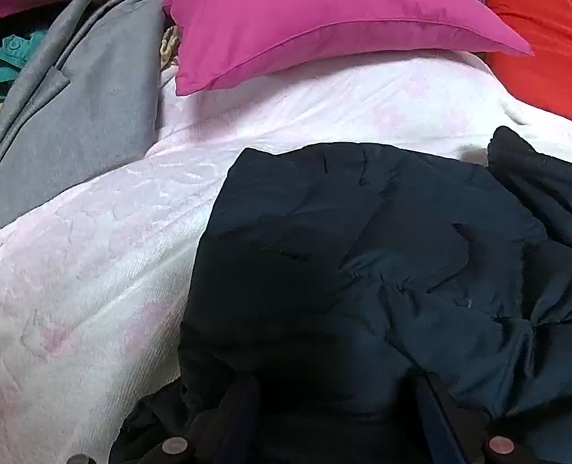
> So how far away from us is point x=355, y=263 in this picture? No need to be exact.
That's 6 in.
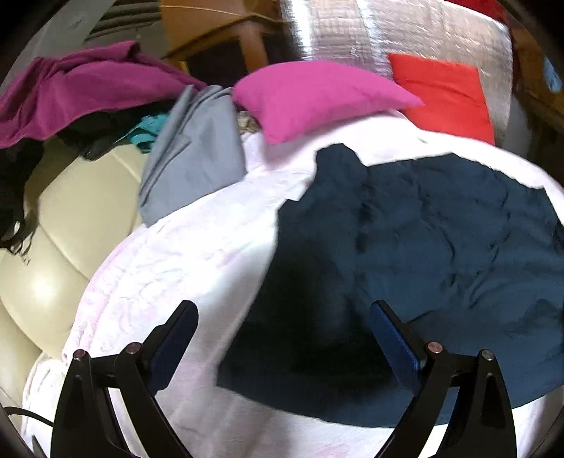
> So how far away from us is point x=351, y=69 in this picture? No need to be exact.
That's 14 in.
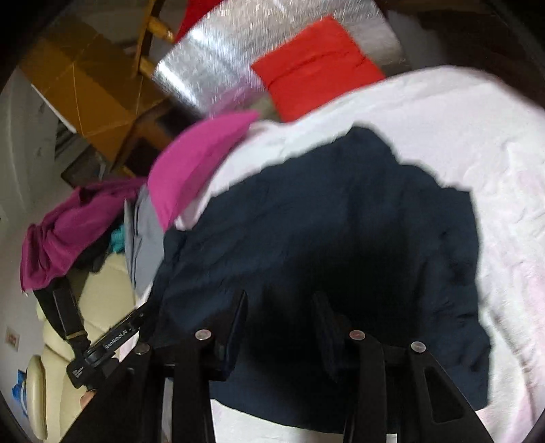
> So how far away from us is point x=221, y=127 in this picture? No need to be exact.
That's 19 in.
